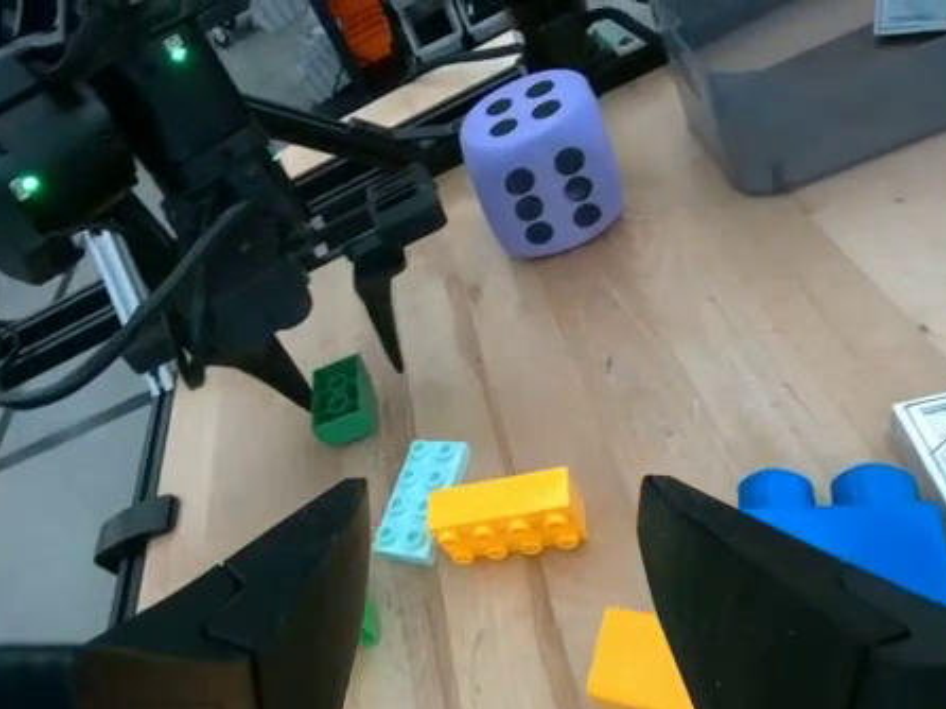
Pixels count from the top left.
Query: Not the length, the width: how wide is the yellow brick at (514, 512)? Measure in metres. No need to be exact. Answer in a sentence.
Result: A grasp on the yellow brick at (514, 512) requires a jaw opening of about 0.03 metres.
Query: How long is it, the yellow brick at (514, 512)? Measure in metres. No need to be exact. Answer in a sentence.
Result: Taking its longest dimension, the yellow brick at (514, 512) measures about 0.07 metres.
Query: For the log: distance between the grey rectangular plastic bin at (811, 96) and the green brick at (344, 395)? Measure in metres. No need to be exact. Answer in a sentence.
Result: Measured point to point, the grey rectangular plastic bin at (811, 96) and the green brick at (344, 395) are 0.28 metres apart.
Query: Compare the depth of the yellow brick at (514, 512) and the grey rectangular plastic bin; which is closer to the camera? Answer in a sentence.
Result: Between the grey rectangular plastic bin and the yellow brick at (514, 512), the nearer to the camera turns out to be the yellow brick.
